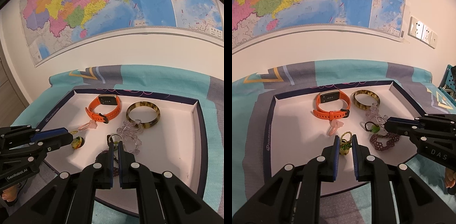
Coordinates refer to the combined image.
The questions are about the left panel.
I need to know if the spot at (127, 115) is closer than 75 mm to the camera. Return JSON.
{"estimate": false}
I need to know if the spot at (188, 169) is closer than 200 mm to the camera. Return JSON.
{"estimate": true}
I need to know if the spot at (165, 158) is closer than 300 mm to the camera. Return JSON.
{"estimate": true}
